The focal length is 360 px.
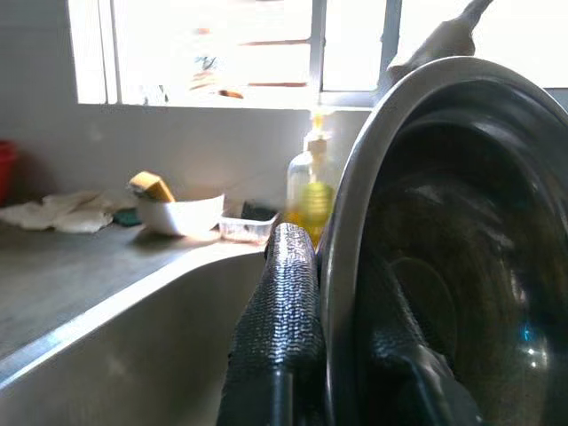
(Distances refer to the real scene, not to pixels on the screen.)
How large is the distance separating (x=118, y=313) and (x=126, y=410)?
92 millimetres

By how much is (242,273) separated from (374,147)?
41.6cm

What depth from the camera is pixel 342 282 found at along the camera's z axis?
0.223 ft

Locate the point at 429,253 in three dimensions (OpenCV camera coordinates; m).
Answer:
(0.060, 0.019, 0.151)

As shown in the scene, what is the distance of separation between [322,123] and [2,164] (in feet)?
1.992

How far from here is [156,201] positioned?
1.645 feet

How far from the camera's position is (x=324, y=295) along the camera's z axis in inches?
2.66

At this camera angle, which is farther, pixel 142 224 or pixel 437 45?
pixel 142 224

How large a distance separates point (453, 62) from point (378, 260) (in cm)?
6.2

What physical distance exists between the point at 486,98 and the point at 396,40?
1.519 feet

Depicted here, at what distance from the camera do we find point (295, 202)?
48.7 cm

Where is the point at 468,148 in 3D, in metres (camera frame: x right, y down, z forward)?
(0.071, -0.023, 0.140)

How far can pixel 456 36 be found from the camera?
243mm

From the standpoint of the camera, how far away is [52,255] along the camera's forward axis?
45.6 centimetres

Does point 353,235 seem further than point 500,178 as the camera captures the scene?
No

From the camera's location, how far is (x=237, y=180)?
58.6 cm

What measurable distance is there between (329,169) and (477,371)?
0.356m

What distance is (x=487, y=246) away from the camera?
154 mm

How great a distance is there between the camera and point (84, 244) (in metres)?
0.496

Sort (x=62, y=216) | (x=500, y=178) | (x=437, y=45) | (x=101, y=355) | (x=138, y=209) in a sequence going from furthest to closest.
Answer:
(x=62, y=216) > (x=138, y=209) > (x=101, y=355) > (x=437, y=45) > (x=500, y=178)

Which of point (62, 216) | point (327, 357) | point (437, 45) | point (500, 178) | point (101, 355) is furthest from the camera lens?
point (62, 216)

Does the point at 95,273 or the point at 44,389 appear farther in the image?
the point at 95,273

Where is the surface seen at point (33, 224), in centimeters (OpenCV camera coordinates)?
(-39.4, 2.5, 56.1)
